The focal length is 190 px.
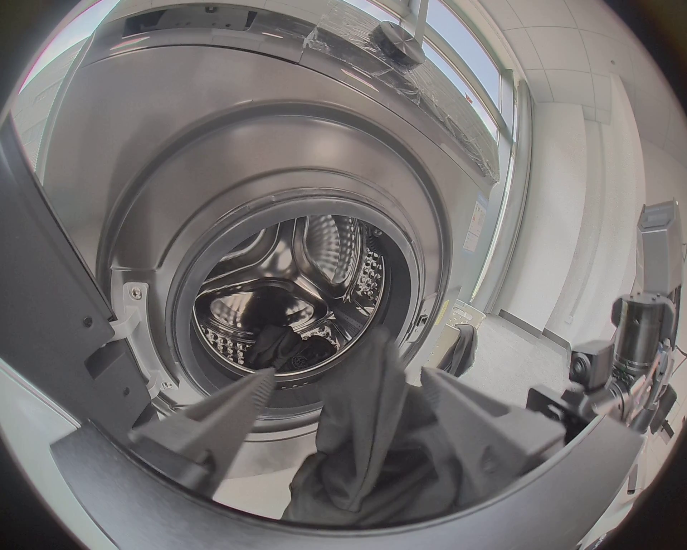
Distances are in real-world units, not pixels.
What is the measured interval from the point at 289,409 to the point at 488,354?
4.612 feet

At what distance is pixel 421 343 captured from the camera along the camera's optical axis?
34.1cm

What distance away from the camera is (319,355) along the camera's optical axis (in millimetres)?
390

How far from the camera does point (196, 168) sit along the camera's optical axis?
0.098 metres

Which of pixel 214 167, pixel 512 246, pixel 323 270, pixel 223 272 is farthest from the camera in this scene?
pixel 512 246

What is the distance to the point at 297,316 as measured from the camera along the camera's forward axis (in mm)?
544

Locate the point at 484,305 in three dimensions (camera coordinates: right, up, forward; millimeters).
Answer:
(1543, -338, 1717)

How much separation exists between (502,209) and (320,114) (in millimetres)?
2137

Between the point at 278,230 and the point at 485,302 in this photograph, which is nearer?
the point at 278,230

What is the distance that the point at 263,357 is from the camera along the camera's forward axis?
0.374m

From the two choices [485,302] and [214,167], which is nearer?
[214,167]

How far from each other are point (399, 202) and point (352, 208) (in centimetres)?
6.6

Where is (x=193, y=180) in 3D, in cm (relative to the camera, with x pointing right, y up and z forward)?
(-10.6, 6.7, 10.1)

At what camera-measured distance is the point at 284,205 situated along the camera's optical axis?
137 millimetres

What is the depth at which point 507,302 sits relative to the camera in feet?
5.592

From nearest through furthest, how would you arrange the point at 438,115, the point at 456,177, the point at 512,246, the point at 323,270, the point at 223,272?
the point at 438,115, the point at 456,177, the point at 223,272, the point at 323,270, the point at 512,246

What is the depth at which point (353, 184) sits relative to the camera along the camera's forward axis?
0.541 ft

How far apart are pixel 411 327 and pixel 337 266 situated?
1.012 ft

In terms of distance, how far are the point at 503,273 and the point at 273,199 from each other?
231.2 centimetres

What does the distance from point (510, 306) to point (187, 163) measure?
8.603 ft

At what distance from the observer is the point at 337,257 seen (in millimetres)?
539

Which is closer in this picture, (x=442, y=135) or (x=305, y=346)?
(x=442, y=135)

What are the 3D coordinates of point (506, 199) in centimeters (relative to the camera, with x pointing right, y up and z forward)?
(162.1, 74.6, 140.0)
